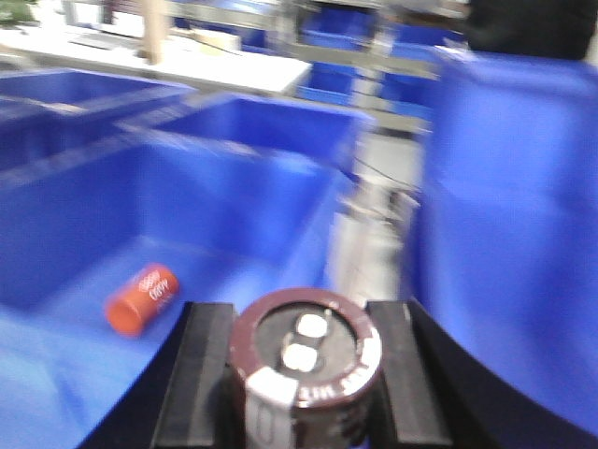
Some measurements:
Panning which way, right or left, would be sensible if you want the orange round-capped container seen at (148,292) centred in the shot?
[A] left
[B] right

A

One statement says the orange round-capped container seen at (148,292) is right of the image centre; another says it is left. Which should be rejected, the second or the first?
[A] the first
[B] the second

A

